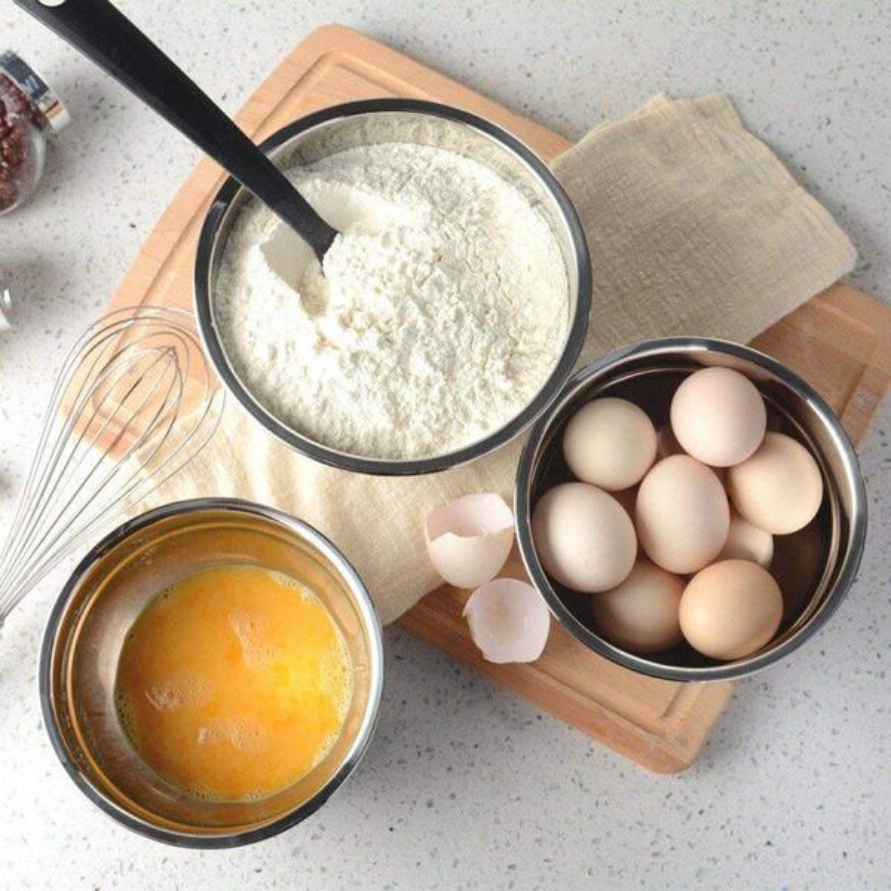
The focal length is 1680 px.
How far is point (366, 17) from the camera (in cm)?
89.4
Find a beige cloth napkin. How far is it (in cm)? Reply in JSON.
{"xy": [652, 279], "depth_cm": 82.0}
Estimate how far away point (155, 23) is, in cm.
89.9
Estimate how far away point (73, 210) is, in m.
0.880
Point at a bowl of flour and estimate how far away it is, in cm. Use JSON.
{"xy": [397, 290], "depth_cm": 73.9}
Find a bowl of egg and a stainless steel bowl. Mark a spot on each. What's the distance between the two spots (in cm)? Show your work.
Bowl of egg: pixel (691, 510), depth ≈ 74.9 cm
Stainless steel bowl: pixel (423, 132), depth ≈ 79.1 cm
Gap in the image plane ≈ 21.2 cm
Depth gap = 79.1 - 74.9 = 4.2 cm
Distance = √(gap in the image plane² + depth gap²) = √(21.2² + 4.2²) = 21.6 cm
